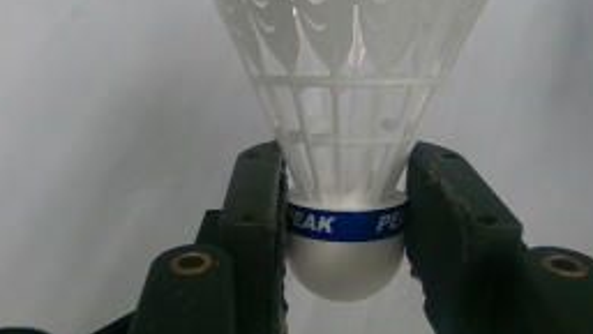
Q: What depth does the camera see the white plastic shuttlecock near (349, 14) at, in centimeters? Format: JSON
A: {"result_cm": 6.7}
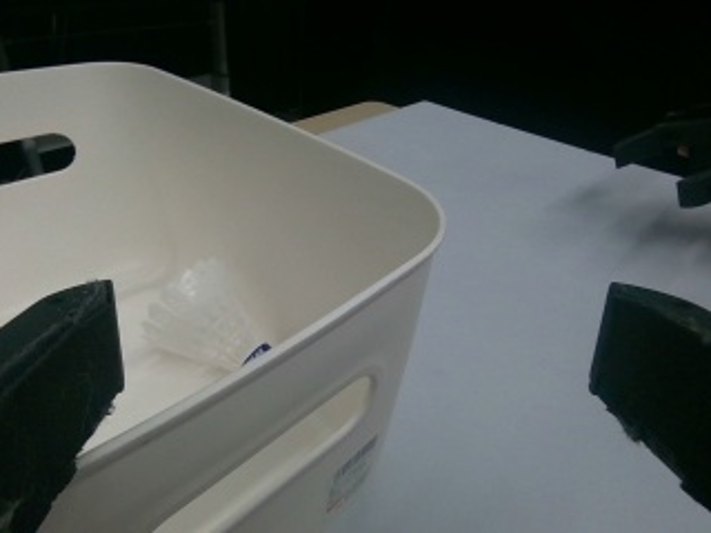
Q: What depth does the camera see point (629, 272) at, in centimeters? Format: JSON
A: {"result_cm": 41.6}
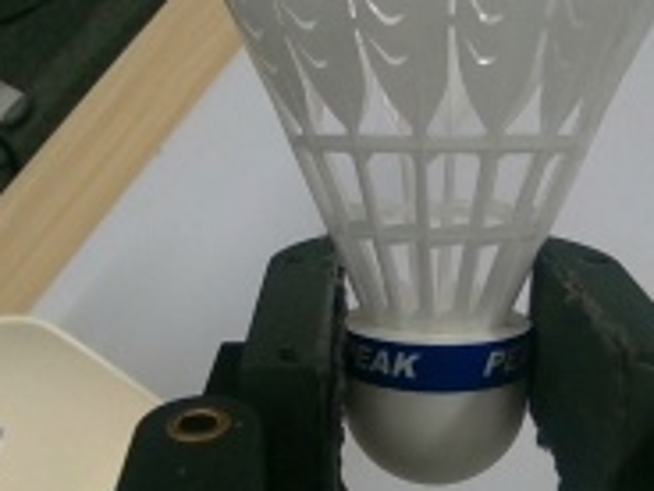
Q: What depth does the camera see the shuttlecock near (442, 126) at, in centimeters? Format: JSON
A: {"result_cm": 7.2}
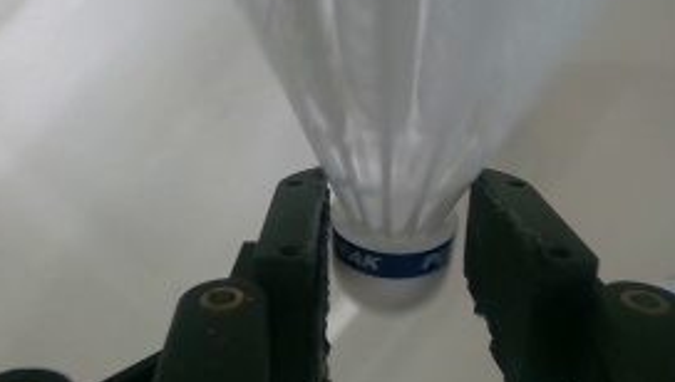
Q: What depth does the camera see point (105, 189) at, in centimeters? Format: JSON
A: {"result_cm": 20.7}
